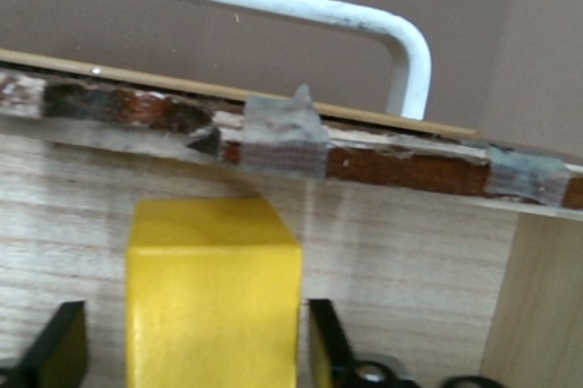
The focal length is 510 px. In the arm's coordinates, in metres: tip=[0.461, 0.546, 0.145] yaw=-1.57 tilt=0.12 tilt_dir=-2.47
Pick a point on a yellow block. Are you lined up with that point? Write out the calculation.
Yellow block: pixel (213, 302)
Going straight down, the gripper lands at: (197, 319)
Offset right in the image: about 0.004 m
Offset up in the image: about 0.020 m
Image right, in the arm's axes = (cos(yaw), sin(yaw)) = (cos(-1.57), sin(-1.57)) = (0.001, -1.000)
Image up, in the arm's axes = (-sin(yaw), cos(yaw)) = (1.000, 0.001)
Move = offset right * image right + offset up * image up = 0.004 * (0.001, -1.000) + 0.020 * (1.000, 0.001) = (0.020, -0.004) m
Goal = tip + move = (0.461, 0.546) + (0.020, -0.004) = (0.481, 0.542) m
Length of the move = sqrt(0.020^2 + (-0.004)^2) = 0.02040 m
Lined up (within 0.02 m)? 0.02040 >= 0.02, so no
